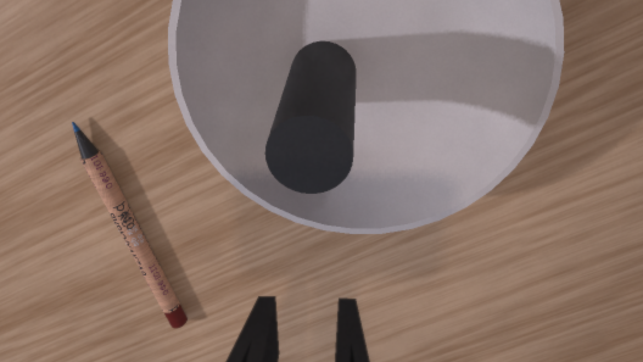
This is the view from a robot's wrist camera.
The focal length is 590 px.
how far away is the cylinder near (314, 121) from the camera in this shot 7.2 in
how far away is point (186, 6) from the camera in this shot 8.6 in
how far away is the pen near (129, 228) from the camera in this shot 11.8 in
